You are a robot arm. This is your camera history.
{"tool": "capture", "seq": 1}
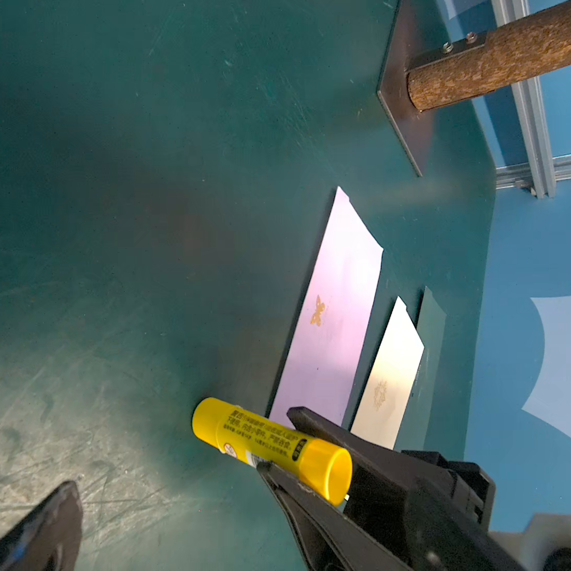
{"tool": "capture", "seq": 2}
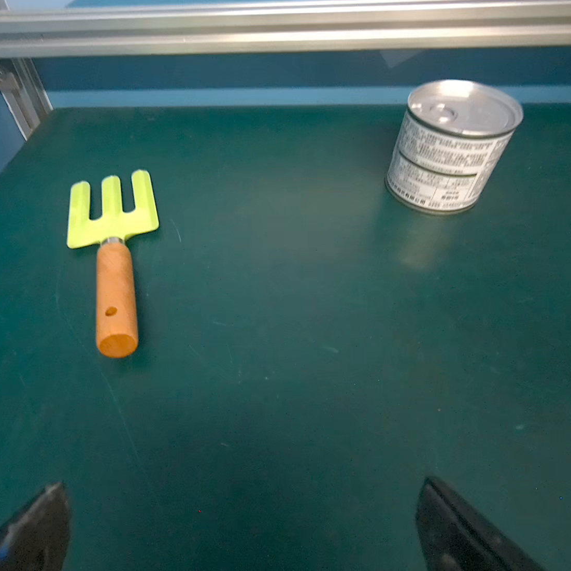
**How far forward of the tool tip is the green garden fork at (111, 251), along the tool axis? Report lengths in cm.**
Approx. 15.3 centimetres.

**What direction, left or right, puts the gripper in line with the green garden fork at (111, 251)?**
Left.

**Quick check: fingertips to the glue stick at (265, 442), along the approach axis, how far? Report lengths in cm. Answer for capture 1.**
Approx. 6.5 centimetres.

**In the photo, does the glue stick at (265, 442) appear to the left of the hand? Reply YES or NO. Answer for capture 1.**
NO.

